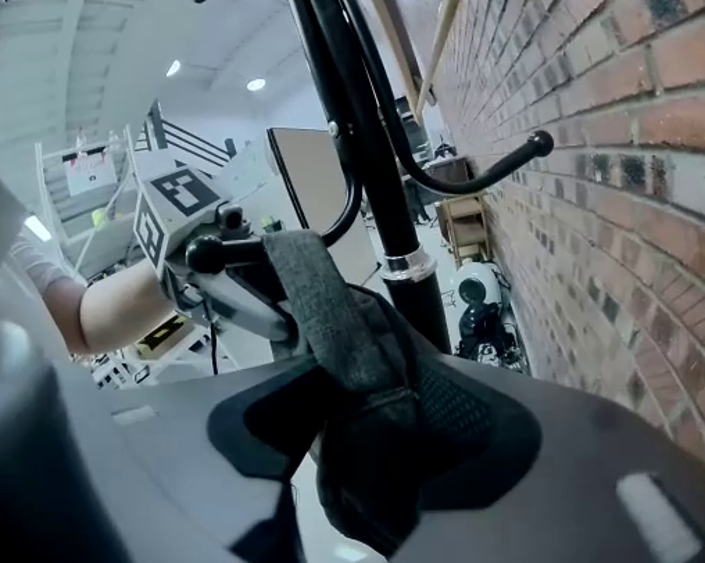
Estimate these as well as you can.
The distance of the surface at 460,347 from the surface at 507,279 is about 1.9 feet.
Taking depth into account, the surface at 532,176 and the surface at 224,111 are 20.2 feet apart.
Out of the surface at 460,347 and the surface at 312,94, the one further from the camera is the surface at 312,94.
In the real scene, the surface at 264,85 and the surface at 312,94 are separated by 5.3 feet, point to point.
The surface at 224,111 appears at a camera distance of 12.2 feet.
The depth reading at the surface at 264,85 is 13.0 feet.
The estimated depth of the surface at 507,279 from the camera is 3.9 feet.
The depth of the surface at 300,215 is 5.8 feet.
